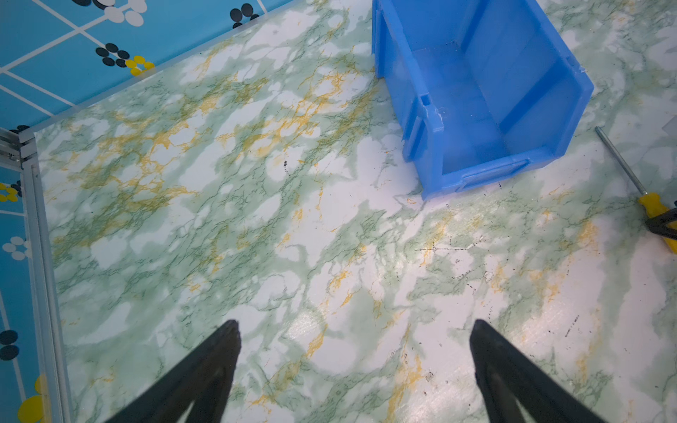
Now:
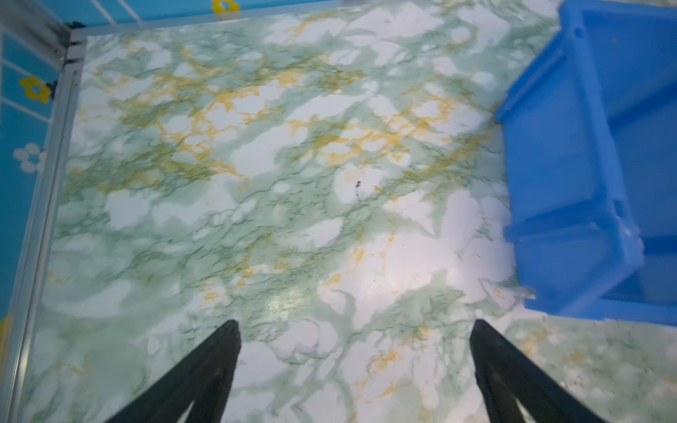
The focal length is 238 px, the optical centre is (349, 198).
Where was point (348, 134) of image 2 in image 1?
[267, 129]
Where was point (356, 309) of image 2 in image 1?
[307, 253]
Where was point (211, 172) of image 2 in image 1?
[167, 199]
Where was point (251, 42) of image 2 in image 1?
[171, 88]
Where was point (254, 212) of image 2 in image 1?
[210, 214]
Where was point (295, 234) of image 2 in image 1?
[246, 218]
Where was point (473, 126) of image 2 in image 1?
[362, 87]
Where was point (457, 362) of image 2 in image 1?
[392, 260]
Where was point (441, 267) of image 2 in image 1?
[364, 199]
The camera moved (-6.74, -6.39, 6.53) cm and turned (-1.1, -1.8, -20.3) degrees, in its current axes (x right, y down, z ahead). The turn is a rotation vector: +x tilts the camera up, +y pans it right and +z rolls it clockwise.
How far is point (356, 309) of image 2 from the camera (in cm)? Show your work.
Match in image 1: (307, 253)
Lens distortion: small
Without the rotation = (307, 253) rotated by (1.1, 1.8, 20.3) degrees = (299, 232)
Disparity in y = 232 - 309 = -77 px
Pixels from centre = 232 - 198 = 34 px
Depth = (focal length * move down - pixels from centre * move ahead) / disparity = (238 * (-6.39) - 34 * 6.53) / (-77) = (-1520.82 - 222.02) / (-77) = -1742.84 / (-77) = 22.6 cm
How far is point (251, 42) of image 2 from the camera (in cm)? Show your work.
Match in image 1: (171, 88)
Lens distortion: small, but non-square pixels can throw off triangulation
Depth by eye ≈ 31.3 cm
